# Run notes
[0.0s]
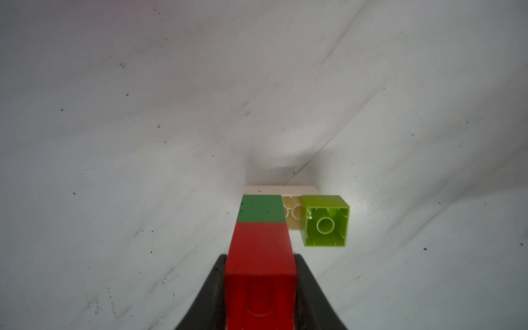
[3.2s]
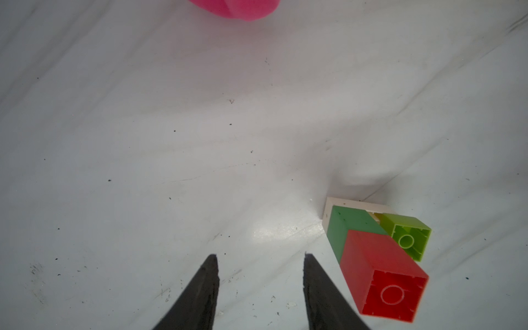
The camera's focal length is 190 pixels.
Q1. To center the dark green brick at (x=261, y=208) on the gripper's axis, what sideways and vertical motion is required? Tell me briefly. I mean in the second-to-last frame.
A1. 0 mm left and 7 mm up, roughly.

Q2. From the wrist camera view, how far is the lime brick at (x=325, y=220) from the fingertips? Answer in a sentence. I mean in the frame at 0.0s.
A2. I estimate 62 mm.

